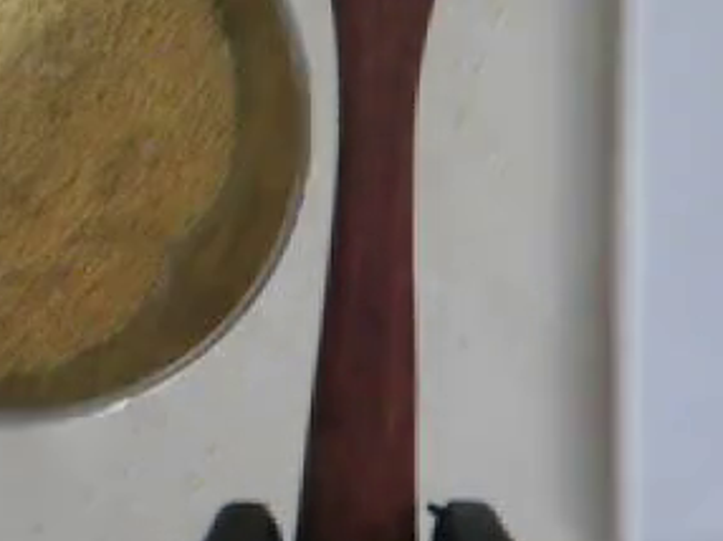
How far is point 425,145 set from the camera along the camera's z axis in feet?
1.29

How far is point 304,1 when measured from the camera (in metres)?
0.37

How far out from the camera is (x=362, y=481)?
4.14 inches

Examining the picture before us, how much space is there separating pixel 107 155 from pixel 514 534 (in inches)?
7.64

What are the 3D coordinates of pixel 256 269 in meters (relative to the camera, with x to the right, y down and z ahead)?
(-0.024, 0.000, 0.290)

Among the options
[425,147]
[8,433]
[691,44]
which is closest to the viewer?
[8,433]

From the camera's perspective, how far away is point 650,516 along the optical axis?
0.44 meters

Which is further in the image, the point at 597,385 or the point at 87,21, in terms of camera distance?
the point at 597,385

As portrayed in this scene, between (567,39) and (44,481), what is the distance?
0.23 metres

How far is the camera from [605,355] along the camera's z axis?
0.43 m

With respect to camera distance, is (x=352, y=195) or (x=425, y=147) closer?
(x=352, y=195)

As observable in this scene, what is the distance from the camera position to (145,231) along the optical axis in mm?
308

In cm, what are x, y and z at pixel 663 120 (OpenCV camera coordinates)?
(10.8, -5.4, 44.6)

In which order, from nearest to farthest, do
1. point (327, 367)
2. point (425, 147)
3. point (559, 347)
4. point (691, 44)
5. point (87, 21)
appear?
point (327, 367) < point (87, 21) < point (425, 147) < point (559, 347) < point (691, 44)

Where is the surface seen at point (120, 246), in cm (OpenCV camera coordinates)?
(-5.9, -0.6, 30.5)

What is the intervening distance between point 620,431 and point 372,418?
1.114 feet

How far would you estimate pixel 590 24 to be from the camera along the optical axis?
1.414 ft

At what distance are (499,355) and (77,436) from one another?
0.473 feet

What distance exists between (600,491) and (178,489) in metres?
0.16

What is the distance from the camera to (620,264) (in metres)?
0.43

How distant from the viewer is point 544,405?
41.9 centimetres

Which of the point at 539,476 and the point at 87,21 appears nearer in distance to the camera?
the point at 87,21

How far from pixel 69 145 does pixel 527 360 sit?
0.18m
